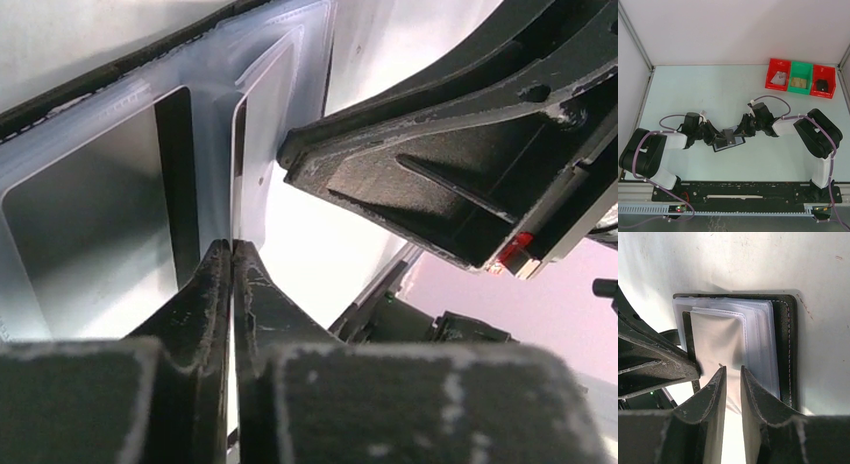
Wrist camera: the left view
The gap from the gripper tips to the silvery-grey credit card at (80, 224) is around 5 centimeters.
